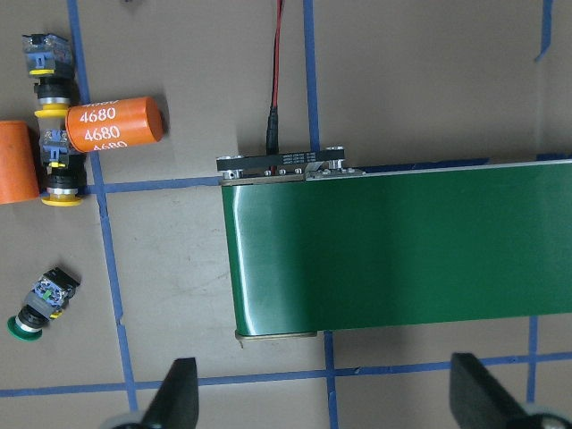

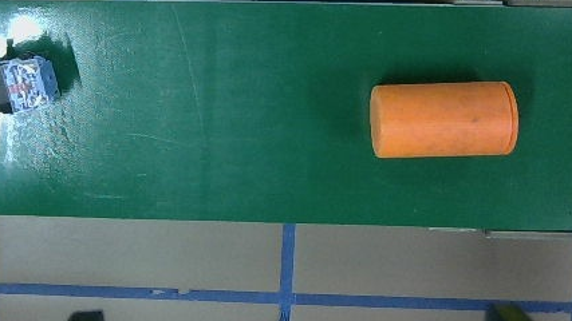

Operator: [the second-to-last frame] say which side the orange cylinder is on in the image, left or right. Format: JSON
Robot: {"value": "left"}
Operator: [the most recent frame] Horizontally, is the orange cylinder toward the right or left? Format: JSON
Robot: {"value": "right"}
